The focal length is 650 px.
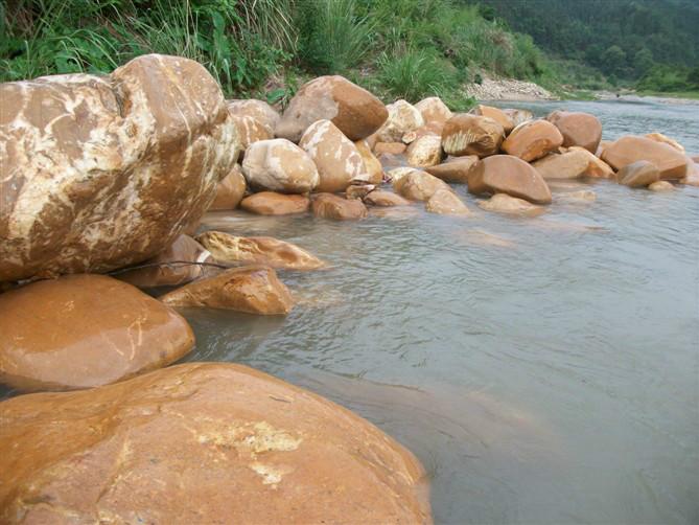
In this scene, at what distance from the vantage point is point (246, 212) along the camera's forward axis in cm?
586

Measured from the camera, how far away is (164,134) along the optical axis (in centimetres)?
307

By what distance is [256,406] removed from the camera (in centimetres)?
200

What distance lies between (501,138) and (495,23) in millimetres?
25975

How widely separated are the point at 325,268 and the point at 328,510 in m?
2.76

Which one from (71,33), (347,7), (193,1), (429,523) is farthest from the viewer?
(347,7)

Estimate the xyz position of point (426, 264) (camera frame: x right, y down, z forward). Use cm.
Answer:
(54, 1, 453)

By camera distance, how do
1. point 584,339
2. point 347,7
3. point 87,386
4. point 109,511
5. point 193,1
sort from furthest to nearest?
point 347,7
point 193,1
point 584,339
point 87,386
point 109,511

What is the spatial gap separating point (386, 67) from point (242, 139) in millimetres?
5971

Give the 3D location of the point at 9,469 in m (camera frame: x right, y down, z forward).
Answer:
(-0.88, 0.54, 1.70)

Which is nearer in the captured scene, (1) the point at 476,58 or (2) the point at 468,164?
(2) the point at 468,164

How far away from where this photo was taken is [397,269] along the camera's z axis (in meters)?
4.41

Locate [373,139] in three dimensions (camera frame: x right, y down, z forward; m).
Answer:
(0.35, -1.80, 9.59)

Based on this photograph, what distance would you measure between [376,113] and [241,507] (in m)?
6.39

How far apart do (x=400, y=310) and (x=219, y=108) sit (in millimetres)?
1460

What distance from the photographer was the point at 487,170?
693cm

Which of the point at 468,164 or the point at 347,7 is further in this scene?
the point at 347,7

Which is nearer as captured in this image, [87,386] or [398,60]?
[87,386]

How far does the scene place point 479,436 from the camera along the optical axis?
7.92ft

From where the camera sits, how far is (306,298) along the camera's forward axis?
3731 mm

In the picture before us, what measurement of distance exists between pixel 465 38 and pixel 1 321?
20.4 metres

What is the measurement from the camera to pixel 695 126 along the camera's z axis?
18648 millimetres

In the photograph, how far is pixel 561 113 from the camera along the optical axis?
956 cm
